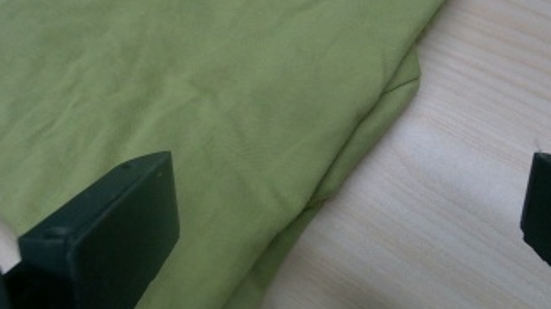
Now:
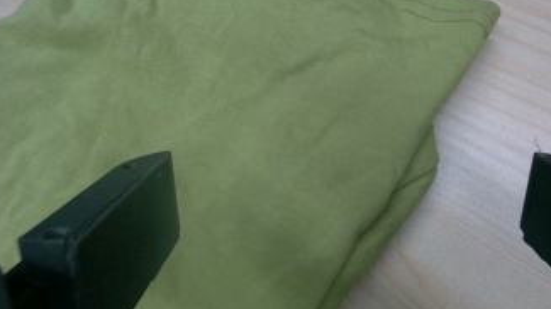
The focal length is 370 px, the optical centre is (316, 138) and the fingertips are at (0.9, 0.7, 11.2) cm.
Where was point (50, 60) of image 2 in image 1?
[96, 0]
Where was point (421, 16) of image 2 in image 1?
out of view
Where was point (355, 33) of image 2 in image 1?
out of view
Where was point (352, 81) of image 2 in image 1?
[350, 12]
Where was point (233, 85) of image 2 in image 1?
[251, 21]
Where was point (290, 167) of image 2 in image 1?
[300, 74]
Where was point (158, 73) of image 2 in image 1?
[188, 13]
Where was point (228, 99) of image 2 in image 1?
[247, 31]
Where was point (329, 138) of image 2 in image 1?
[332, 52]
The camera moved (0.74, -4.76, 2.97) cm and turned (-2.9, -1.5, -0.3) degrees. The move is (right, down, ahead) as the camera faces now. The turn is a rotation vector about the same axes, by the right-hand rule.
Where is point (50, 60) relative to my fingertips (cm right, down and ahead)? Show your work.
In image 1: (96, 0)
Lens distortion: small
Corrected for the turn = (96, 0) rotated by (2.9, 1.5, 0.3) degrees = (105, -21)
Disparity in y = -21 - 60 = -81 px
Pixels from centre = -21 - 138 = -159 px
Depth = (focal length × move down - pixels from centre × move ahead) / disparity = (370 × (-4.76) - (-159) × 2.97) / (-81) = (-1761.2 - (-472.23)) / (-81) = -1288.97 / (-81) = 15.9 cm
Right of the camera ≈ -11.6 cm
Down from the camera ≈ -3.4 cm
Offset = (right, down, depth) - fingertips = (-11.6, -3.4, 15.9) - (0.9, 0.7, 11.2) = (-12.5, -4.1, 4.7) cm
Between the fingers? no
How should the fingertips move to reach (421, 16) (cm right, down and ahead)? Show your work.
In image 1: out of view, so can't triangulate
Estimated depth ≈ 16.4 cm
Right of the camera = (x - centre x) × depth / focal length = (421 - 316) × 16.4 / 370 = 4.7 cm
Down from the camera = (y - centre y) × depth / focal length = (16 - 138) × 16.4 / 370 = -5.4 cm
Offset = (right, down, depth) - fingertips = (4.7, -5.4, 16.4) - (0.9, 0.7, 11.2) = (3.8, -6.1, 5.2) cm
Between the fingers? no
